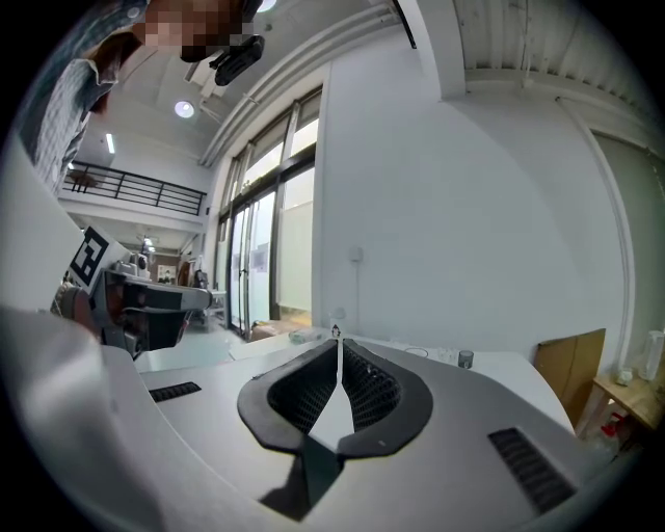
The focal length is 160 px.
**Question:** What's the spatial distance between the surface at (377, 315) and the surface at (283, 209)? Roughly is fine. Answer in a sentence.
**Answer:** My estimate is 6 ft.

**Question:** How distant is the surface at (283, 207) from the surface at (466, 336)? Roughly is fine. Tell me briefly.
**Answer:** Best guess: 8 ft.

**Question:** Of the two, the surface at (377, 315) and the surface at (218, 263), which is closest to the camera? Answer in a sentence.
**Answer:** Pretty sure it's the surface at (377, 315).

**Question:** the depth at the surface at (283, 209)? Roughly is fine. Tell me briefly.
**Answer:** Depth: 7 ft.

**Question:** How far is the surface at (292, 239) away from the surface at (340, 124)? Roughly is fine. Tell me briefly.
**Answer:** About 4 ft apart.

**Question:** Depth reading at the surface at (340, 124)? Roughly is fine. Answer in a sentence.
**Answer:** The depth is 4 ft.

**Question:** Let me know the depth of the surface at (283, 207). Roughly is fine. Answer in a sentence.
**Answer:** That's 7 ft.

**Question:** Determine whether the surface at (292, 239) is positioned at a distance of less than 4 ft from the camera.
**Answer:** no

